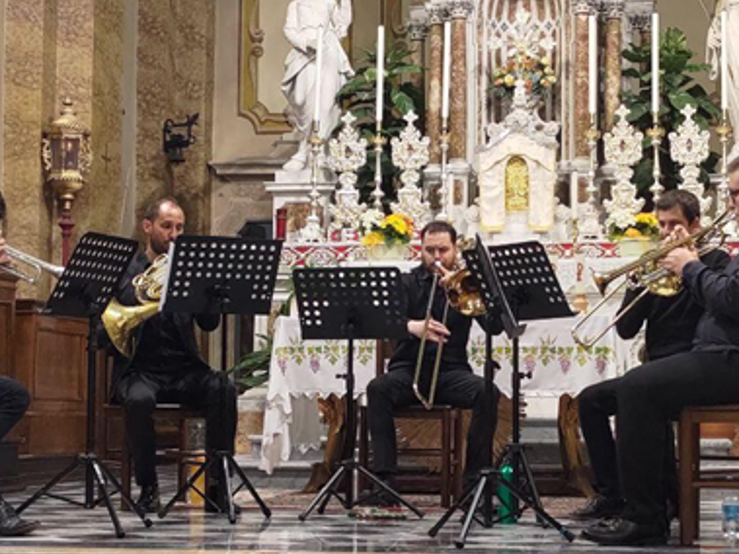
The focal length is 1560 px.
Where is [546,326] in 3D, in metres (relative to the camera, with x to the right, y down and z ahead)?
(0.97, 0.27, 8.49)

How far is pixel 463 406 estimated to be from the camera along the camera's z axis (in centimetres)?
694

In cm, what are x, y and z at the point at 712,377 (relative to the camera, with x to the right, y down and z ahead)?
(119, 35, 537)

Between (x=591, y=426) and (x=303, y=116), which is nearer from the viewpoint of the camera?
(x=591, y=426)

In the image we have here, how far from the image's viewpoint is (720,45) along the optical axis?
37.7ft

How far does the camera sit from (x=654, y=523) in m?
5.43

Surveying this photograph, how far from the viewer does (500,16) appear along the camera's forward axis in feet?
39.0

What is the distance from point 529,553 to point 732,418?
873 mm

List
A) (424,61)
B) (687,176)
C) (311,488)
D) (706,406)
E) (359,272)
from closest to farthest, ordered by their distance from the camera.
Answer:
1. (706,406)
2. (359,272)
3. (311,488)
4. (687,176)
5. (424,61)

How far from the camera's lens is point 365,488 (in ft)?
24.7

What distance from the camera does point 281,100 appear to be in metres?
14.8

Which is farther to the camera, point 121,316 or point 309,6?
point 309,6

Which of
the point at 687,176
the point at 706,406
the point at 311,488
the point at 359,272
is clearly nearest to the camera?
the point at 706,406

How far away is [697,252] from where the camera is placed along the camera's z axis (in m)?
5.77

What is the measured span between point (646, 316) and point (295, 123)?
6335mm

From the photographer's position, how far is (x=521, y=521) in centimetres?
651

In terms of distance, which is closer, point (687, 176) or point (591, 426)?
point (591, 426)

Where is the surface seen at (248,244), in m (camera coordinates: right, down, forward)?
(-0.48, -0.13, 6.21)

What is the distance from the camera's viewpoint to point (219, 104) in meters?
15.0

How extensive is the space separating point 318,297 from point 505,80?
17.1 ft

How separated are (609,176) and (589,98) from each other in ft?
1.98

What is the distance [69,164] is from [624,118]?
4.13 m

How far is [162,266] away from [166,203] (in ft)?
1.32
